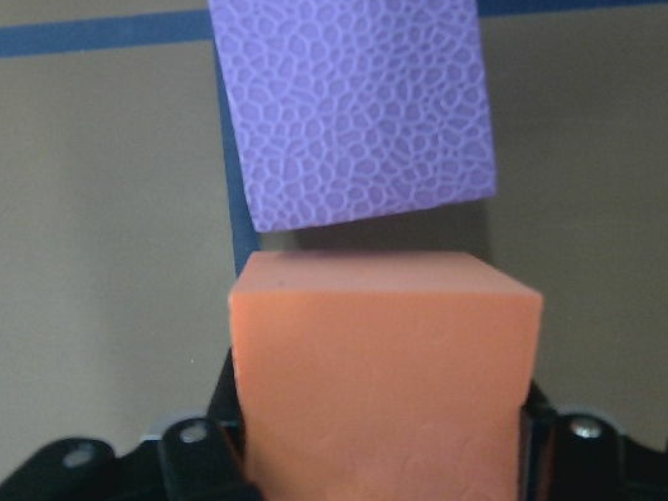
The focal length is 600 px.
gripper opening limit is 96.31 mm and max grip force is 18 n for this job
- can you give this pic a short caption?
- two colorful blocks seen from a gripper camera
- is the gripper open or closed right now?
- open, with a block between its fingers
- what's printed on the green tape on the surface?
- the tape is blue, not green, and no printing is visible on it
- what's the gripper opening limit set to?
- 96.31 mm
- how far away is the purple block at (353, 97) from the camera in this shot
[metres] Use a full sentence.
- The purple block at (353, 97) appears at a camera distance of 0.127 m.
